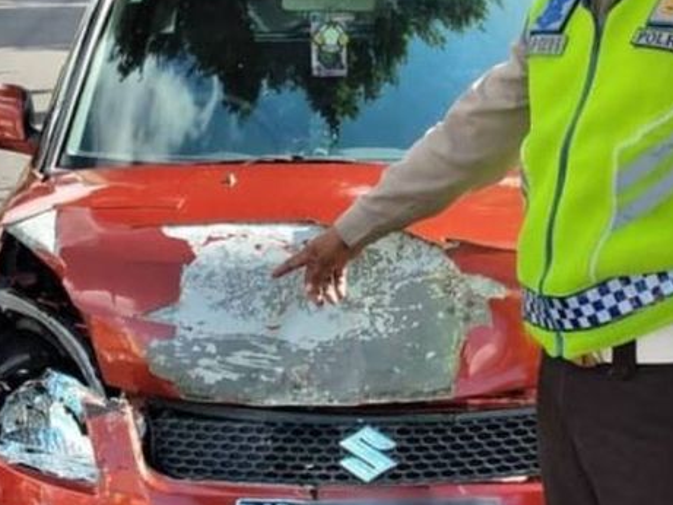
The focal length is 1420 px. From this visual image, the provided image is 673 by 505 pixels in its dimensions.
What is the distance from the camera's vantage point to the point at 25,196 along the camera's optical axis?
12.5ft

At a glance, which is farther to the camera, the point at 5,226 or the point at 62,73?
the point at 62,73

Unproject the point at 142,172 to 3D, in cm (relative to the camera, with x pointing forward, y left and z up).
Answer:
(387, 53, 22)

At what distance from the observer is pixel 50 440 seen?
2970 millimetres

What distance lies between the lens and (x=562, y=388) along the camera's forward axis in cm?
225

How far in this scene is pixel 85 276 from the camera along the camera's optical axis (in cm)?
318

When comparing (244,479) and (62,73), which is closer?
(244,479)

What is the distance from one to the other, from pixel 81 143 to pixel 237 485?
152 cm

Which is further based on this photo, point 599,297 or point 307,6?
point 307,6

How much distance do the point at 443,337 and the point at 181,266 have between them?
0.62 m

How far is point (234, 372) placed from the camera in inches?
119

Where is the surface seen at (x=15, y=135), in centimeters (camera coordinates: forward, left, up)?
(432, 97, 36)

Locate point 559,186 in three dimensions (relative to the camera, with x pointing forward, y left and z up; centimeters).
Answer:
(217, -34, 10)

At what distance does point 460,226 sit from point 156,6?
143 cm

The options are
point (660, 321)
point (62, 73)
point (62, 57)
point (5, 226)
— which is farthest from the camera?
point (62, 57)

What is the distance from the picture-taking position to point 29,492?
2.87m

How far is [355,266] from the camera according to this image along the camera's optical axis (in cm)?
323

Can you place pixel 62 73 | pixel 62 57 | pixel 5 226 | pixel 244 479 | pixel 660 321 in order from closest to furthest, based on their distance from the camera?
1. pixel 660 321
2. pixel 244 479
3. pixel 5 226
4. pixel 62 73
5. pixel 62 57

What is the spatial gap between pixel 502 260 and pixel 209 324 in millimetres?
684

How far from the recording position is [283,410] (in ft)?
9.84

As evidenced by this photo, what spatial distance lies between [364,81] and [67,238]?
116 centimetres

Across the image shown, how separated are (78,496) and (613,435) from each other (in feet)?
3.84

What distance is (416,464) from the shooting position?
2915mm
